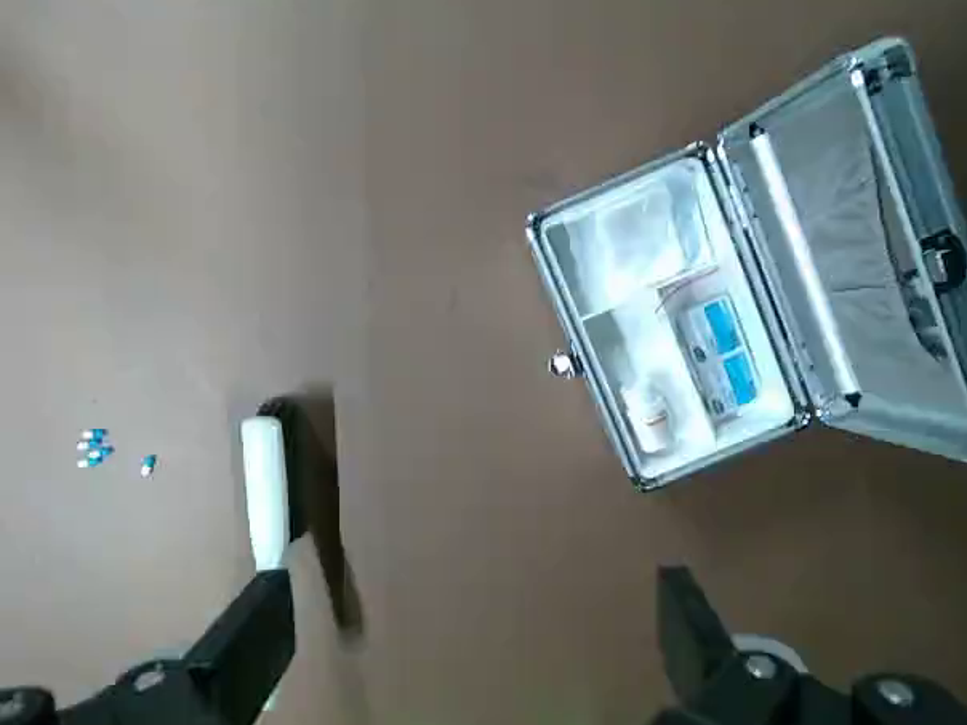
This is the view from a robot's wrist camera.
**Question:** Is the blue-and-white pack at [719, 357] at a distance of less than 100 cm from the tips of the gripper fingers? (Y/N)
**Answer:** Y

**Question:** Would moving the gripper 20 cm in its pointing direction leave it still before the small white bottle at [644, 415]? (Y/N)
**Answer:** Y

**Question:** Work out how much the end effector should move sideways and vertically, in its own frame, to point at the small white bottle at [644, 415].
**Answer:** Right 4.6 in, then down 1.5 in

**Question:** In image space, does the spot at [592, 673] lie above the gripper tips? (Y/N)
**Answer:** N

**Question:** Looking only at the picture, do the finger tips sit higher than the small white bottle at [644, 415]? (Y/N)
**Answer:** N

